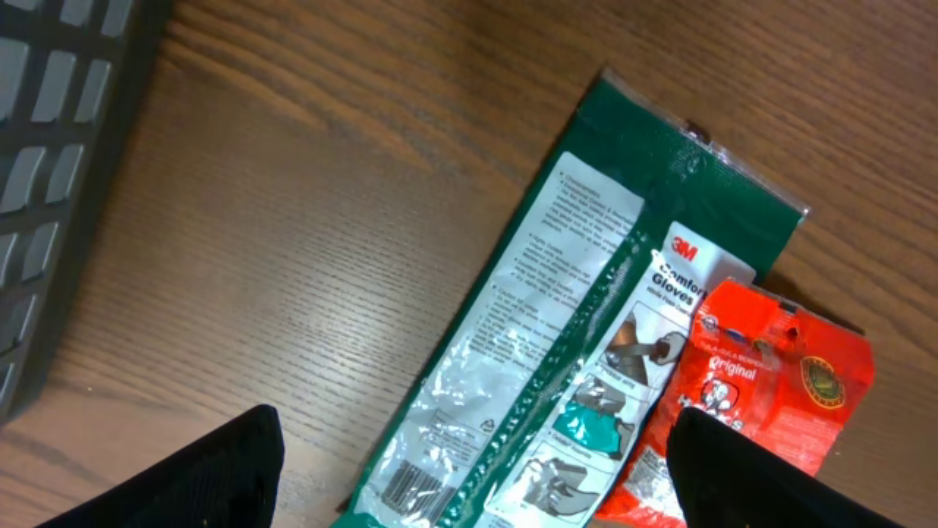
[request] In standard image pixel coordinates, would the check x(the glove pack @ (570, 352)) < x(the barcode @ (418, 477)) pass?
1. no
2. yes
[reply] 1.
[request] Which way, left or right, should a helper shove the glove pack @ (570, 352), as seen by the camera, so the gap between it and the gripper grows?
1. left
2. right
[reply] 2.
